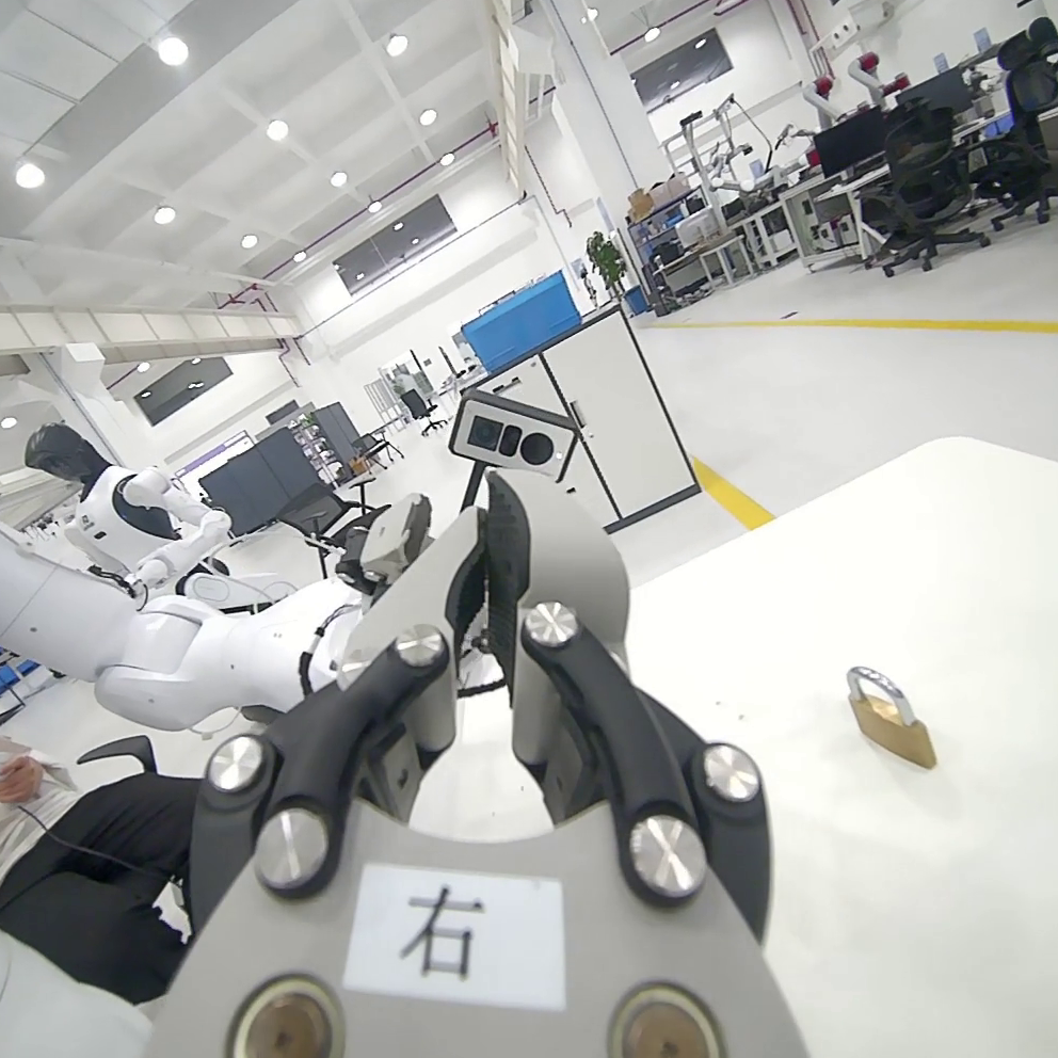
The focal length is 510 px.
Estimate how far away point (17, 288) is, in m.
4.521
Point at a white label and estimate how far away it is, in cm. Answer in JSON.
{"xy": [491, 915], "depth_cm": 5.7}
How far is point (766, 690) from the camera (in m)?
0.378
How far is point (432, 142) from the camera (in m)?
6.344
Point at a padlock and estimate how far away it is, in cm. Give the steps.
Pixel: (888, 723)
Edges: (853, 668), (917, 765)
Span in pixels = √((917 - 853)² + (765 - 668)²) = 116 px
Physical span ≈ 6.3 cm
Depth = focal length · physical span / span in pixels = 510 · 6.3 / 116 = 27.7 cm
